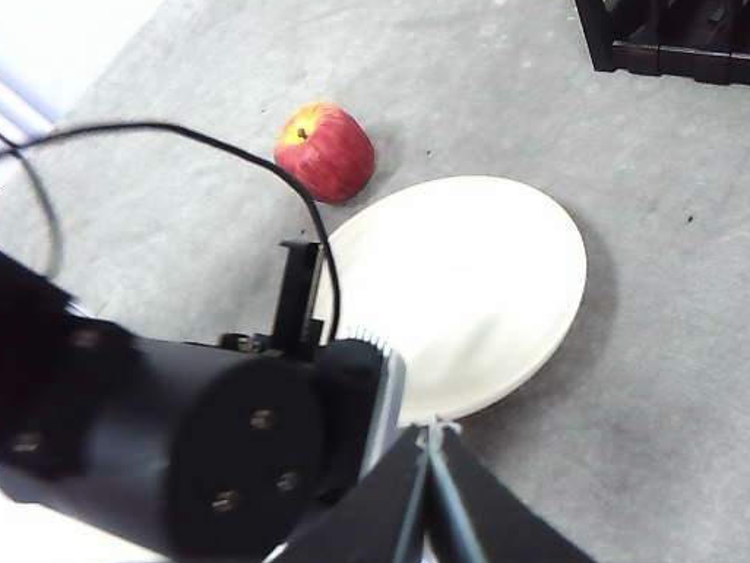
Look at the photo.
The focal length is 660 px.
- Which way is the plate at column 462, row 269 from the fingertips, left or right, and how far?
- right 1.9 centimetres
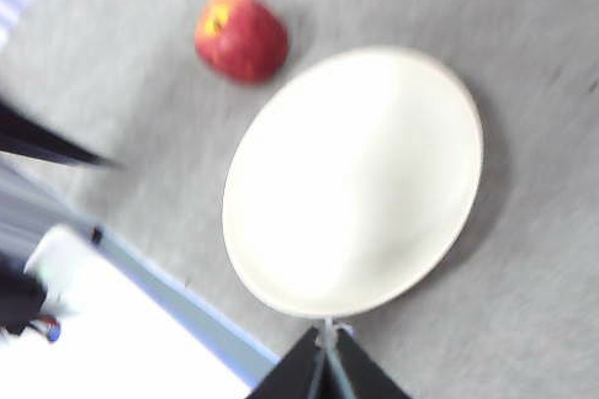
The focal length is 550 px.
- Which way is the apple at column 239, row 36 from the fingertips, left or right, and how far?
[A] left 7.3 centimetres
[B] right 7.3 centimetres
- [A]
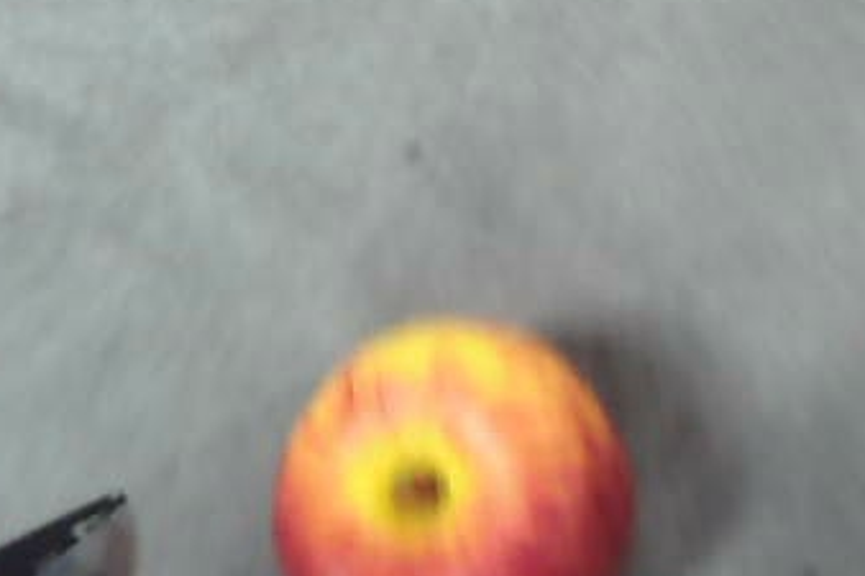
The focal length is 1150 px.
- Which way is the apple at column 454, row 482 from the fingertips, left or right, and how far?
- left 1.9 centimetres
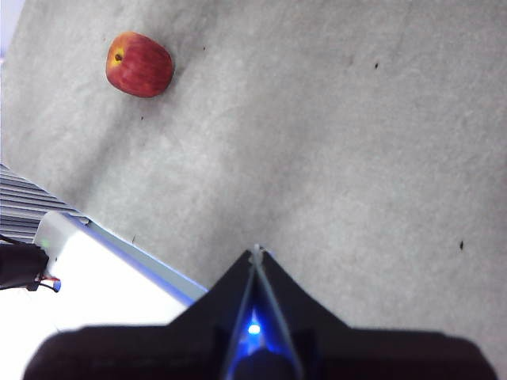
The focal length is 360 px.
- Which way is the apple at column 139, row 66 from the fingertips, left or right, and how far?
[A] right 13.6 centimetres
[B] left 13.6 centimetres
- [B]
